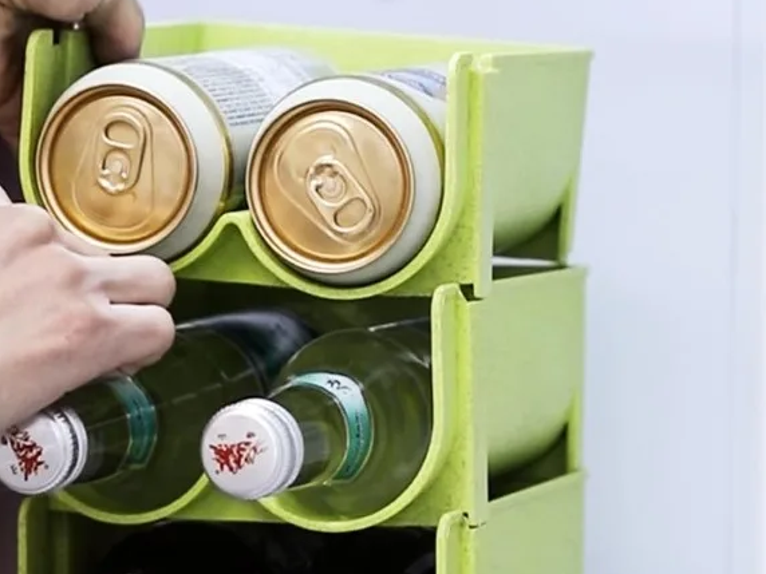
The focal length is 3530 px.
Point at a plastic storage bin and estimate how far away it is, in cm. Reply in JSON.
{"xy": [478, 146], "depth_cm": 108.5}
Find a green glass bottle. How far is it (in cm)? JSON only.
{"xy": [147, 415], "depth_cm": 113.2}
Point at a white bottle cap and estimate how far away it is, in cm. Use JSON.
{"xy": [253, 448], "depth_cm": 105.1}
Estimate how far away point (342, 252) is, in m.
1.089
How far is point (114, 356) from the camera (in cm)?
109.0
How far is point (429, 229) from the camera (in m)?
1.088
